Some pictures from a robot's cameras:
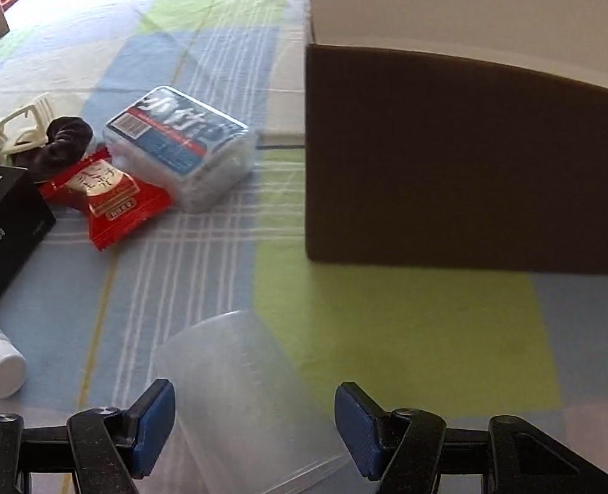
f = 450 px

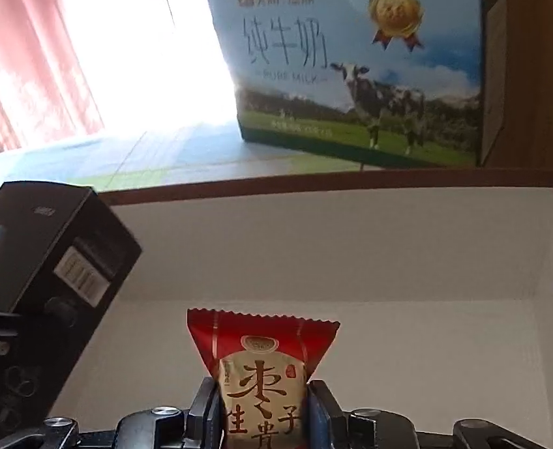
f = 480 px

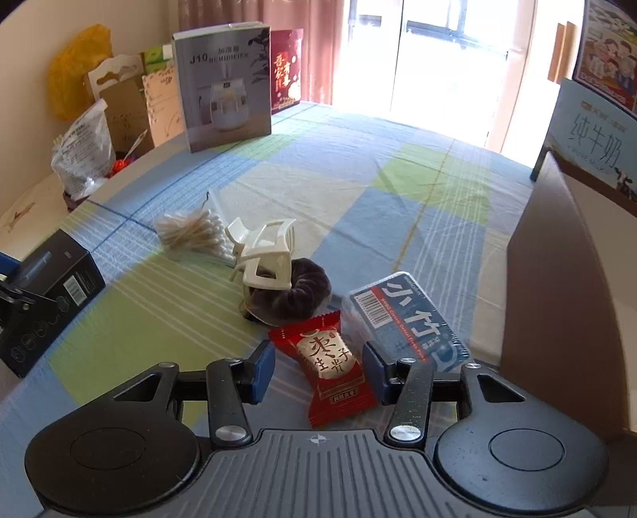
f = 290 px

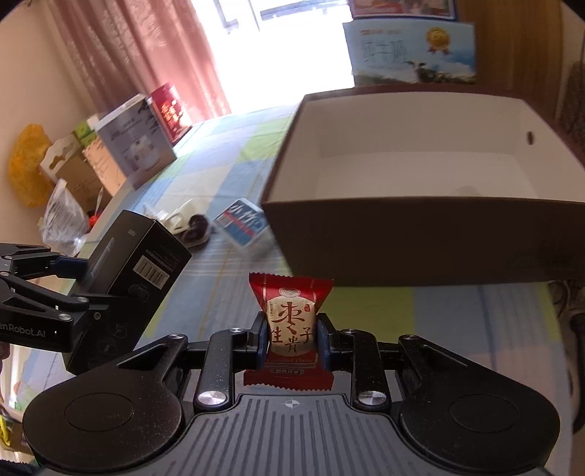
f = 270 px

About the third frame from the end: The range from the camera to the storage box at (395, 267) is 32.6 centimetres.
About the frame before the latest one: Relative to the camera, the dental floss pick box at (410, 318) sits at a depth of 18.1 centimetres.
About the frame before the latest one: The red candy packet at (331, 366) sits 16.4 centimetres from the camera.
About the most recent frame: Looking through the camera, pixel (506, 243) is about 17.7 centimetres away.
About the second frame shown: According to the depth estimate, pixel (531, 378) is 27.9 centimetres from the camera.
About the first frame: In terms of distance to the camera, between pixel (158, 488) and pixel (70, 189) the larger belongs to pixel (70, 189).
